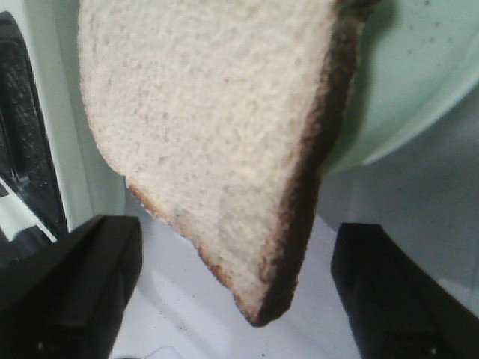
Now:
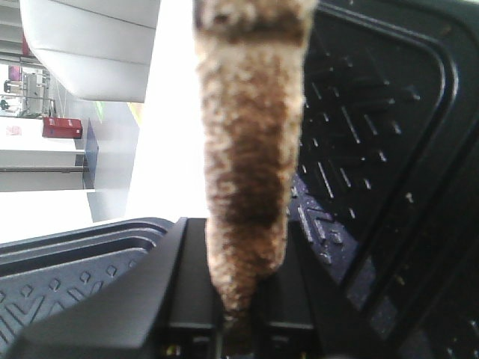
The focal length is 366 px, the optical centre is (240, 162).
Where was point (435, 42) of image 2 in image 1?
out of view
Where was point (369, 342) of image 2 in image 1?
on the gripper
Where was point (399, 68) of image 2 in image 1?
out of view
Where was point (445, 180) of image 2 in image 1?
out of view
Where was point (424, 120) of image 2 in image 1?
out of view
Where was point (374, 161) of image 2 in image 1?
out of view
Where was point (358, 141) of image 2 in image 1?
out of view
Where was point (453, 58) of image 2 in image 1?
out of view
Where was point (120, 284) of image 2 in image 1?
on the gripper
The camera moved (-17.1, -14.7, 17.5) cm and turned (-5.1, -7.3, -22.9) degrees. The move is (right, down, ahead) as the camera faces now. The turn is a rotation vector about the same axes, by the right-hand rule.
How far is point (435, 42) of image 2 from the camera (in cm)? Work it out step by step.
Match in image 1: out of view, so can't triangulate
Depth by eye ≈ 11.5 cm
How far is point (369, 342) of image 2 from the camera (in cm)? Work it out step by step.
Match in image 1: it moves with the camera, so can't triangulate
Depth by eye ≈ 6.8 cm
